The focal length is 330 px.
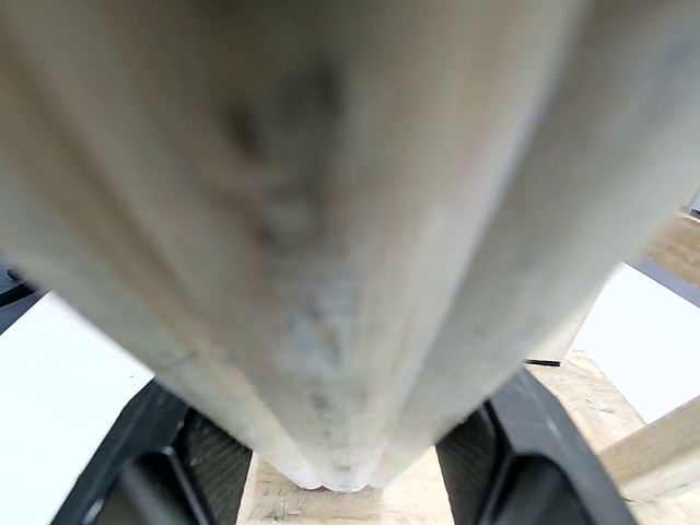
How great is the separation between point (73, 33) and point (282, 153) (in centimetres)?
1.9

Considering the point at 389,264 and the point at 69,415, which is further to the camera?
the point at 69,415

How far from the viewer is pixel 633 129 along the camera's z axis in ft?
0.10

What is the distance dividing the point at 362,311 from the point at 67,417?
0.703 feet

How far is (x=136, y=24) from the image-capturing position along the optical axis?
0.088ft

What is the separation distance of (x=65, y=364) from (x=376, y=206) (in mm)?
257

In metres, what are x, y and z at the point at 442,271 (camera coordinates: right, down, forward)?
(0.012, -0.001, 0.041)

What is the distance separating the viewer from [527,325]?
48 mm

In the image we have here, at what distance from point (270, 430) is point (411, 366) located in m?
0.03

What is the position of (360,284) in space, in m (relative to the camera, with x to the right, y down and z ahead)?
(0.002, 0.000, 0.040)

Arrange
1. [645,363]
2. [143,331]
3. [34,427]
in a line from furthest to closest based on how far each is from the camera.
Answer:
[645,363] > [34,427] > [143,331]

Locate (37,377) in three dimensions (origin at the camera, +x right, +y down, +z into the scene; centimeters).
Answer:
(-18.4, 5.6, 19.7)

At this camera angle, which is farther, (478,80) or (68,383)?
(68,383)

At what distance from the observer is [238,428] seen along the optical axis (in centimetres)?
6.6

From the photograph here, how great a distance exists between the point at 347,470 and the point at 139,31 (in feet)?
0.28

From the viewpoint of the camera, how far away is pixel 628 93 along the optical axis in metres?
0.03

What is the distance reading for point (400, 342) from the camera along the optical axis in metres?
0.05

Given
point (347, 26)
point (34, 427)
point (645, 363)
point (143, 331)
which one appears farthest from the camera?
point (645, 363)

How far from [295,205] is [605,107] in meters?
0.03

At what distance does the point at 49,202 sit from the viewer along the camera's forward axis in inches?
1.40

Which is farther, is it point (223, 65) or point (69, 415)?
point (69, 415)

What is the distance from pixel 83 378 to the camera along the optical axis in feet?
0.66

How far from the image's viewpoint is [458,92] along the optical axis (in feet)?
0.10
